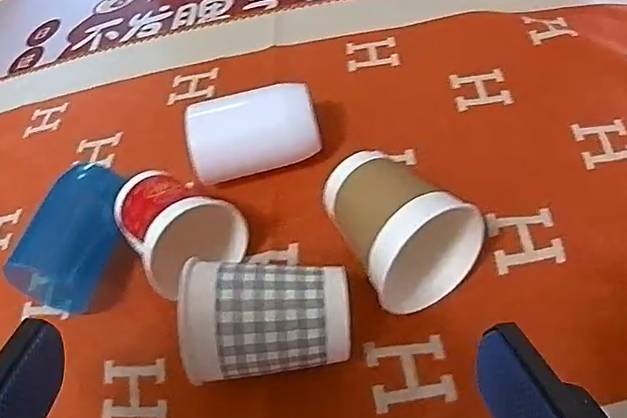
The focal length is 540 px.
Knock the grey checked paper cup at pixel 263,320 into the brown paper cup at pixel 399,228: which way does the brown paper cup at pixel 399,228 go on camera, right or left? Format: JSON Answer: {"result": "right"}
From the viewpoint of someone standing in front of the camera but facing toward the lens, on which side, left or right, does the grey checked paper cup at pixel 263,320 sit relative to the blue plastic cup at pixel 66,241? Format: JSON Answer: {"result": "left"}
Relative to the blue plastic cup at pixel 66,241, is the camera's pointing error a rightward one? Format: JSON Answer: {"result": "yes"}
After rotating the image 180 degrees, would the grey checked paper cup at pixel 263,320 be shown higher than the white cup at pixel 252,132? Format: JSON Answer: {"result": "yes"}
Where would you grab the red paper cup at pixel 175,228, its left or right side, to pull it in toward the middle of the image? Format: JSON Answer: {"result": "right"}
Does dragging the red paper cup at pixel 175,228 rightward take it away from the middle of the image? Format: JSON Answer: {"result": "no"}
